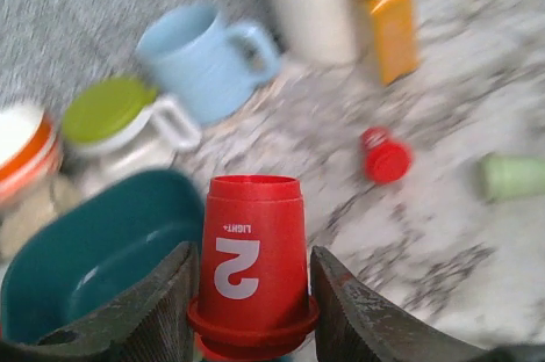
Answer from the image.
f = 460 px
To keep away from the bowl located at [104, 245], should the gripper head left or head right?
Right
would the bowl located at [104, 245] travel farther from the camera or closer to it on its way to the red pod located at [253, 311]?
Closer
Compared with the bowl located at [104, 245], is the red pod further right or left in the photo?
Right
